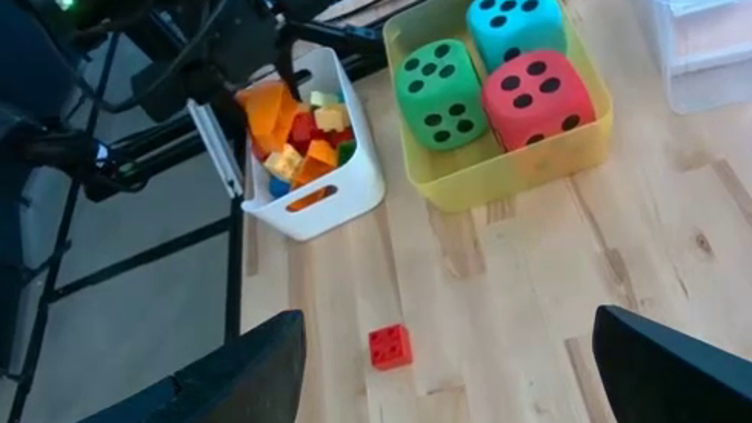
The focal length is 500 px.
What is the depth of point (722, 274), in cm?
38.0
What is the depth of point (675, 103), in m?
0.460
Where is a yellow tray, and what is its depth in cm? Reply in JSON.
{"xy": [469, 176], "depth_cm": 45.6}
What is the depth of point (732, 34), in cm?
43.9
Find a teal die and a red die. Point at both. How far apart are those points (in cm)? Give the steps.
Teal die: at (514, 13), depth ≈ 48.2 cm
Red die: at (537, 105), depth ≈ 41.8 cm
Difference across the image ≈ 10.8 cm
Depth difference = 48.2 − 41.8 = 6.4 cm
Distance = √(difference across the image² + depth difference²) = √(10.8² + 6.4²) = 12.6 cm
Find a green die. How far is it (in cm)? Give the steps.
Position in the image: (439, 89)
Edges: (422, 47), (457, 145)
Apparent size = √((457 − 422)² + (145 − 47)²) = 104 px
Actual size ≈ 10.4 cm
Distance = focal length × actual size / apparent size = 500 × 10.4 / 104 = 50.0 cm
